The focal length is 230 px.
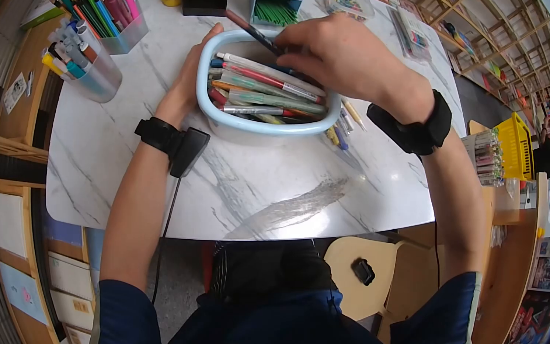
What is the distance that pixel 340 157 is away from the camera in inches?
14.65

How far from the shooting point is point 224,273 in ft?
1.443

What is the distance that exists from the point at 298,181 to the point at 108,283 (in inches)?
12.28

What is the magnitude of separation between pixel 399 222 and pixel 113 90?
22.23 inches

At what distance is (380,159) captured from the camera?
0.390 metres

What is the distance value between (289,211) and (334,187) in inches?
3.35

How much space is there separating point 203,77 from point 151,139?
106 millimetres

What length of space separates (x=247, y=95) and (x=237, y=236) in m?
0.200

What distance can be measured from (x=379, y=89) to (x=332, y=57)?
0.047 m

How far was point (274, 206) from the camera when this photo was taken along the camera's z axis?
341 millimetres

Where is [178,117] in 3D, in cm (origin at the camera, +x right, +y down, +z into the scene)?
(-12.5, -7.2, 27.1)

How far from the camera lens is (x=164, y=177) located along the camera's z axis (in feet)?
0.915

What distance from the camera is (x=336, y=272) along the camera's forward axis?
2.157 ft

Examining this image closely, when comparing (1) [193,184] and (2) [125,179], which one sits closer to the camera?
(2) [125,179]

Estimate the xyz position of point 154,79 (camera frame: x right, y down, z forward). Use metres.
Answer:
(-0.194, -0.152, 0.309)

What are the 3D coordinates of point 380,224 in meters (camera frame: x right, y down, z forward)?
(0.198, 0.097, 0.384)

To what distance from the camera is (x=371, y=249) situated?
69.9 centimetres

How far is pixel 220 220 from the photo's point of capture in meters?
0.319

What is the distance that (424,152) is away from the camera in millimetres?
179
